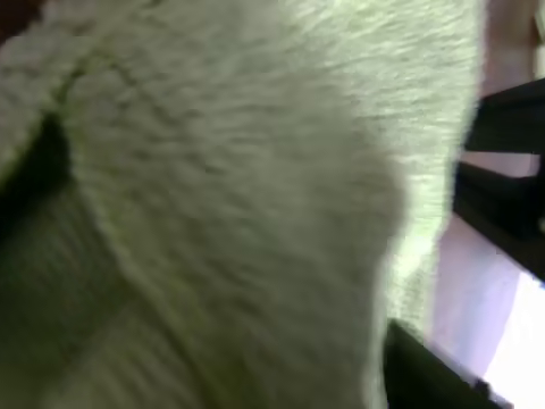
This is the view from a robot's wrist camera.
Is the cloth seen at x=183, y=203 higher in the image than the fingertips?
yes

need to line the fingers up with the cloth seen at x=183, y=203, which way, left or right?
left

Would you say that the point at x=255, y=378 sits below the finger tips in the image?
yes

